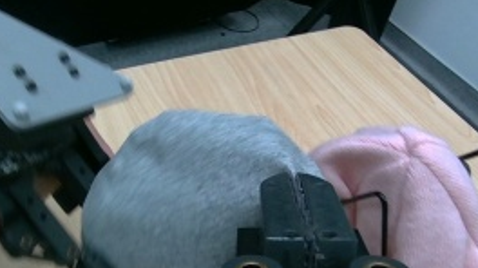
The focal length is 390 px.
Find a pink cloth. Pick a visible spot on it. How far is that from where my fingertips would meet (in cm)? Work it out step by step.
Where the fingertips would meet: at (291, 203), depth ≈ 11.2 cm
Pink cloth: at (395, 162), depth ≈ 20.8 cm
Forward = object depth - fingertip depth = 20.8 - 11.2 = 9.6 cm
Right of the fingertips ≈ 6.3 cm
Down from the fingertips ≈ -1.6 cm
Straight-line distance = sqrt(forward^2 + right^2 + down^2) = sqrt(9.6^2 + 6.3^2 + (-1.6)^2) = 11.6 cm
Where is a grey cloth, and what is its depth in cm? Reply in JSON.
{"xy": [174, 196], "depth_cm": 16.8}
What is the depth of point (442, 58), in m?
1.580
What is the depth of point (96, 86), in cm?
18.1
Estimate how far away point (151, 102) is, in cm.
50.0
